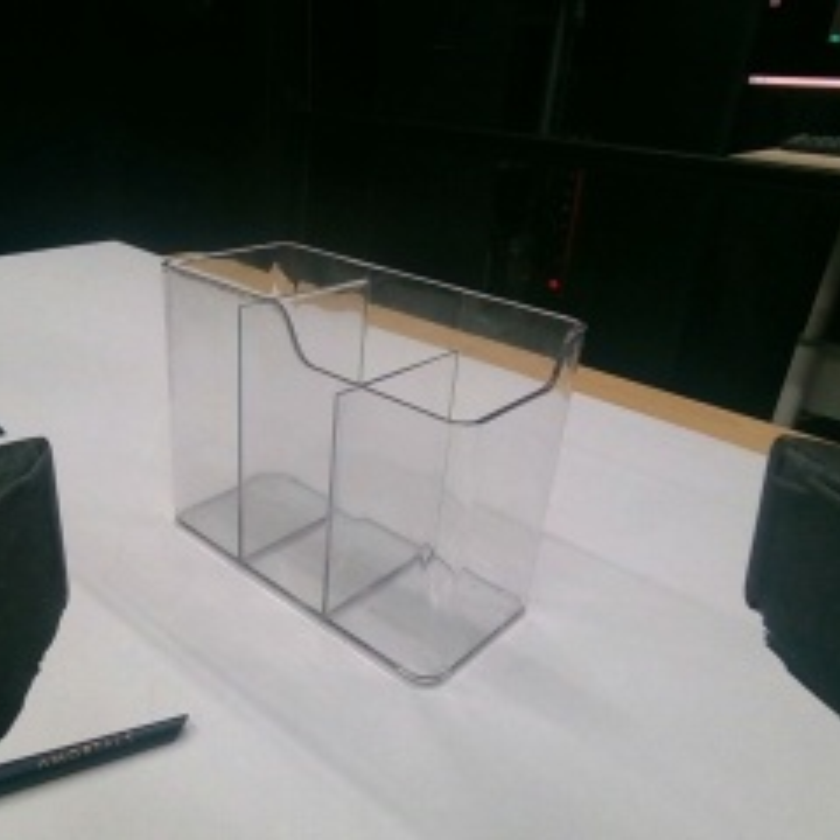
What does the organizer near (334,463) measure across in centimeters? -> 13.2 centimeters
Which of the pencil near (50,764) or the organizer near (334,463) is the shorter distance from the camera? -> The pencil
